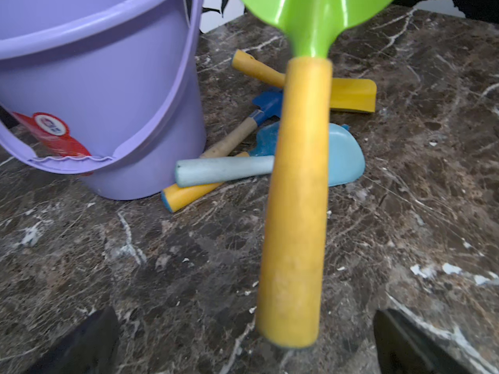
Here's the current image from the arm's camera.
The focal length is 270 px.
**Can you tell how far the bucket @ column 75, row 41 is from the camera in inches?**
6.4 inches

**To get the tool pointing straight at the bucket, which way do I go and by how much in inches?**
left by 4.1 inches, up by 3.2 inches

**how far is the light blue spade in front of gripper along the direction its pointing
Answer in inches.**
6.7 inches

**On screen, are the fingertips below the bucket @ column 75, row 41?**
yes

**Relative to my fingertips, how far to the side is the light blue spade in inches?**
left by 1.3 inches

